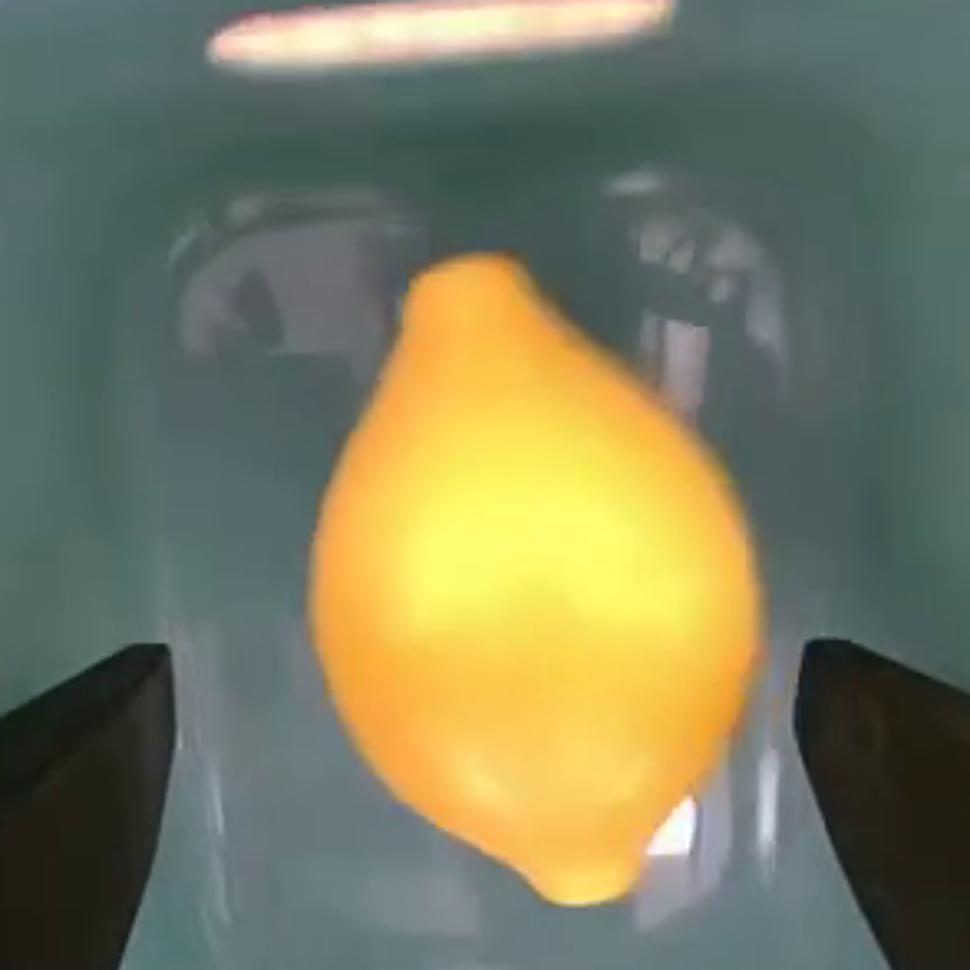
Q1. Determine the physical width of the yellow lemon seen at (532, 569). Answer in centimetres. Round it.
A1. roughly 4 centimetres

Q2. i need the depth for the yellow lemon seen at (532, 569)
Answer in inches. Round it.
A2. roughly 4 inches

